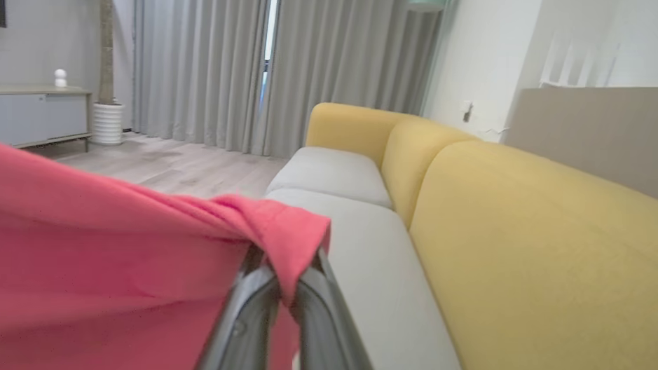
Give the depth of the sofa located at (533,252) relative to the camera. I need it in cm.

58.8 cm

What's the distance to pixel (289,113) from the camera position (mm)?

3436 mm

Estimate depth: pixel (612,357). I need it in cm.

38.9 cm

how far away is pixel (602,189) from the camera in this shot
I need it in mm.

634 mm

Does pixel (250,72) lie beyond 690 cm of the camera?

No

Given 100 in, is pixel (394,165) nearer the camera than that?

Yes

